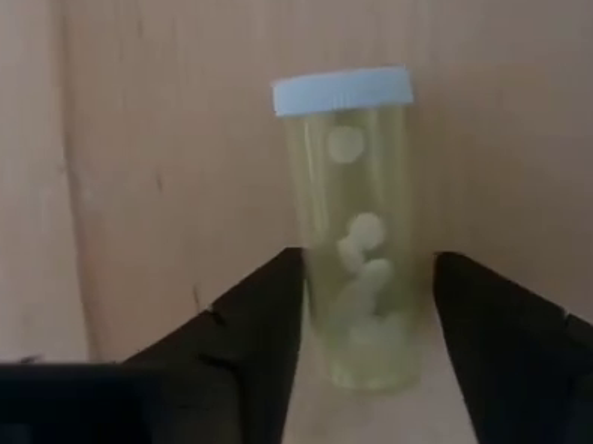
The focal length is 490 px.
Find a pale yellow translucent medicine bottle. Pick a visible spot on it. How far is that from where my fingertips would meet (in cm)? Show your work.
Where the fingertips would meet: at (380, 278), depth: about 11.0 cm
Pale yellow translucent medicine bottle: at (340, 108), depth: about 9.6 cm
Forward = object depth - fingertip depth = 9.6 - 11.0 = -1.4 cm
Right of the fingertips: about -0.9 cm
Down from the fingertips: about -3.6 cm
Total distance = sqrt(forward^2 + right^2 + down^2) = sqrt((-1.4)^2 + (-0.9)^2 + (-3.6)^2) = 4.0 cm
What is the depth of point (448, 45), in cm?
10.3
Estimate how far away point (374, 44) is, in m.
0.10
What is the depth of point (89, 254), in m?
0.12
